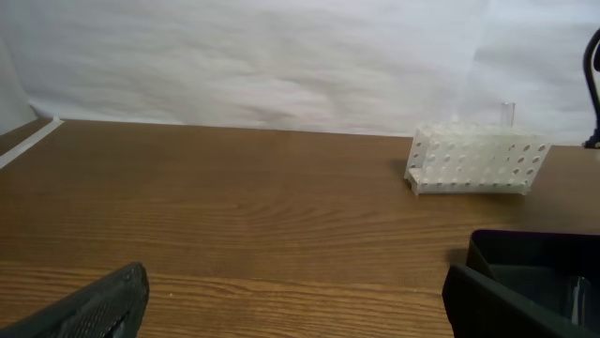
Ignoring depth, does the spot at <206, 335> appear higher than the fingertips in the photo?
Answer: No.
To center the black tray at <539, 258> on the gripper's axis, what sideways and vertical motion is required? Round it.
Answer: Right: 26 cm, down: 16 cm.
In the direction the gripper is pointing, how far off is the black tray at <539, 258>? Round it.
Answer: About 20 cm.
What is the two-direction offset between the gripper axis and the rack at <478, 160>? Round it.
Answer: Right: 25 cm, down: 11 cm.
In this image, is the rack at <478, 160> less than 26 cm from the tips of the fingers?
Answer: No.
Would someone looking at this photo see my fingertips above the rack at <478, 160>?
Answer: No.
